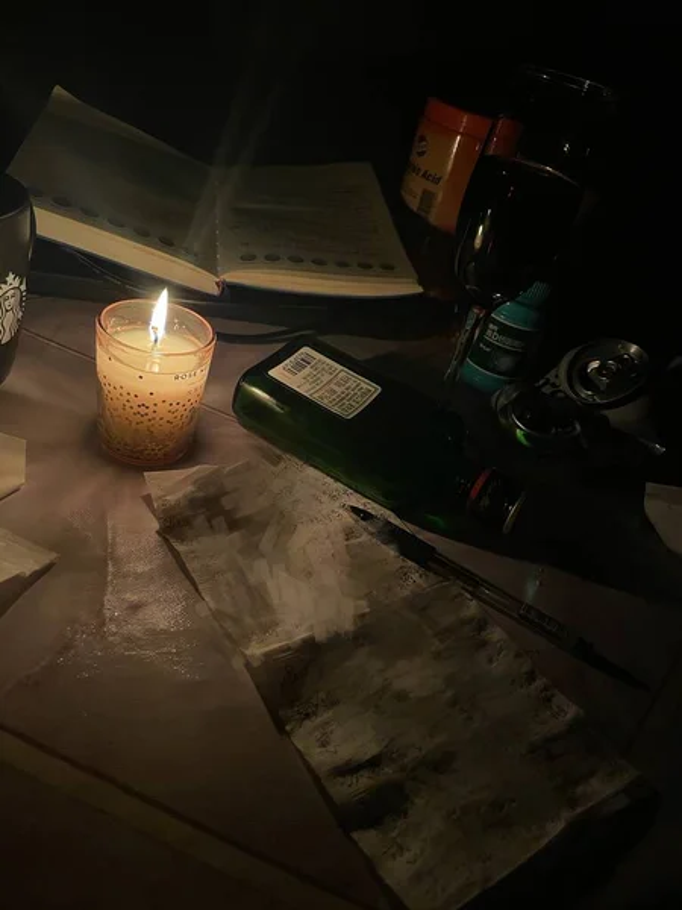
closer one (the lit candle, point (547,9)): The lit candle.
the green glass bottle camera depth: 701 mm.
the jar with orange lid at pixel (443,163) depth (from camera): 863 mm.
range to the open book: 838 mm.
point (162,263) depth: 761 mm.
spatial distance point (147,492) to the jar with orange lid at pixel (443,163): 339 mm.
